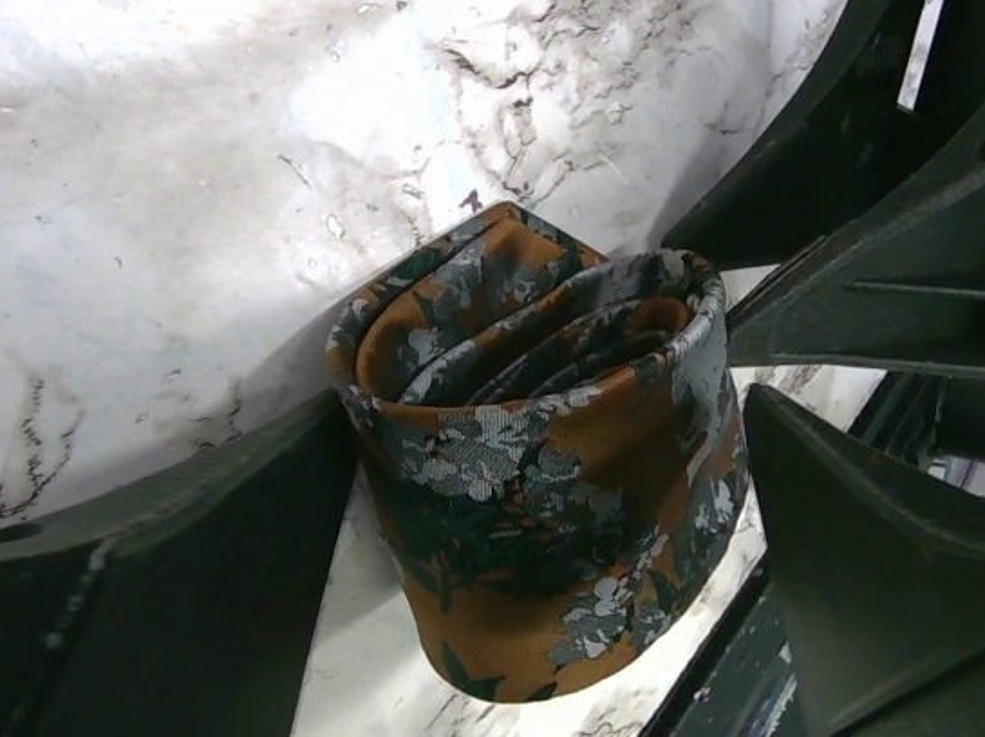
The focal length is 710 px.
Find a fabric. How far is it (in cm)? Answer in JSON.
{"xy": [604, 488], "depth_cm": 13.0}
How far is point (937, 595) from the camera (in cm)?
7.1
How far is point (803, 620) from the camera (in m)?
0.114
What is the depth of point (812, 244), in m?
0.185
